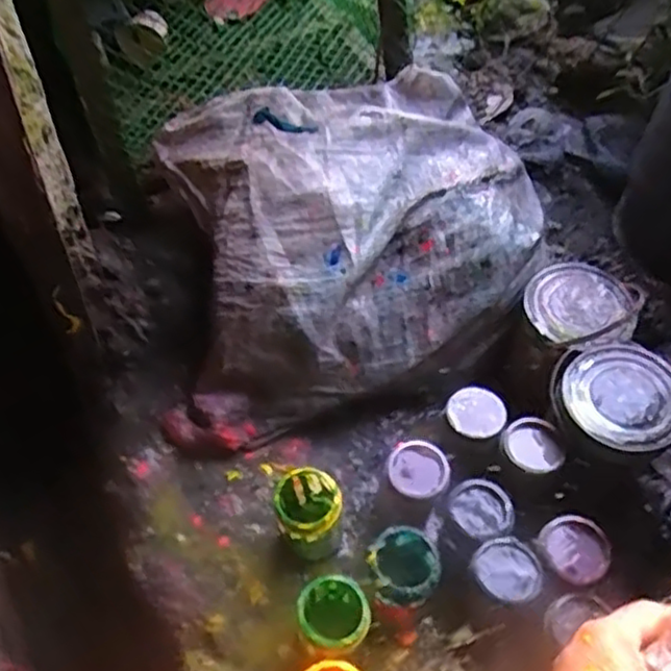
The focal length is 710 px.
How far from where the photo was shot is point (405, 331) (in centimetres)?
117.5

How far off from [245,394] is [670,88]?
0.922 metres

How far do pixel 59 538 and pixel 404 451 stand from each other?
0.928m

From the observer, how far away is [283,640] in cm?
102.8

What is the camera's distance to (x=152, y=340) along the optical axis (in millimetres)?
1380

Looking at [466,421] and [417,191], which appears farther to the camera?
[417,191]

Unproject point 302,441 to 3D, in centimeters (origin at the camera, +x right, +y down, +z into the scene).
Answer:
(-5.6, 18.2, 122.7)

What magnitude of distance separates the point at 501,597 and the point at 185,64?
132.6 centimetres

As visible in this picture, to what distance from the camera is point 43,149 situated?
105.9cm

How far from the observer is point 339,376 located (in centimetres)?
118.4

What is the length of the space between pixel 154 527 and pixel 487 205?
762mm

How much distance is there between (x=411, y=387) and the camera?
47.77 inches

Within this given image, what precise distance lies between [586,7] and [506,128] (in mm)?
393

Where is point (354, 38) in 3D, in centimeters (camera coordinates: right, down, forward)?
(4.3, -66.7, 159.7)

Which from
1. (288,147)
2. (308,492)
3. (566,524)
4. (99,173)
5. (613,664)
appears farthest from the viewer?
(99,173)

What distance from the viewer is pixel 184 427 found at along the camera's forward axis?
1.223 meters

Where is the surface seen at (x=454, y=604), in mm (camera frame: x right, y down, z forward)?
(175, 394, 1044)

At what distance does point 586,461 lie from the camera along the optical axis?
1.003 metres

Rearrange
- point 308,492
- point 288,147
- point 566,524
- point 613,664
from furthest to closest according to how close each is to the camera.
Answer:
point 288,147 > point 308,492 > point 566,524 > point 613,664

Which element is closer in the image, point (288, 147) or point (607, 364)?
point (607, 364)

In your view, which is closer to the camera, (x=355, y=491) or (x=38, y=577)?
(x=355, y=491)

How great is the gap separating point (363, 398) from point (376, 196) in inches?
13.74

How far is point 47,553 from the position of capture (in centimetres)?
155.5
